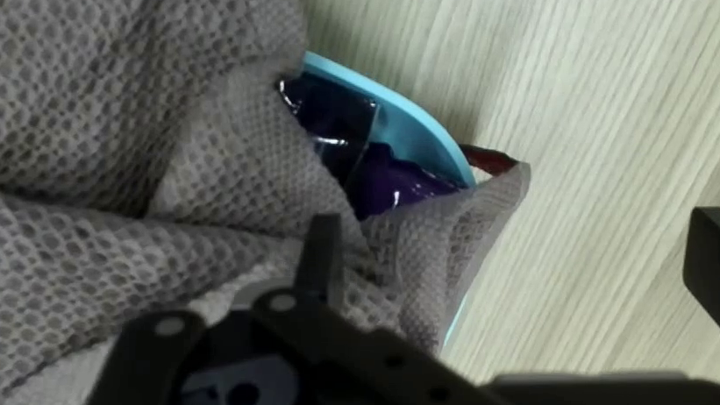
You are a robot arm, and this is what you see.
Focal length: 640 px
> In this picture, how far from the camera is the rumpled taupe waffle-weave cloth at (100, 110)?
0.193m
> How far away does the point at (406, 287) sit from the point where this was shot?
0.193m
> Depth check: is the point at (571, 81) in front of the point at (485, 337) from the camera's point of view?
Yes
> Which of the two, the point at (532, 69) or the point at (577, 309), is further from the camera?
The point at (577, 309)
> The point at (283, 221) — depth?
0.201m
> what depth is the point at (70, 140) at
0.196m
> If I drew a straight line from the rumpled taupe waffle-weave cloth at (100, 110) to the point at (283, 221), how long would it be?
0.063m
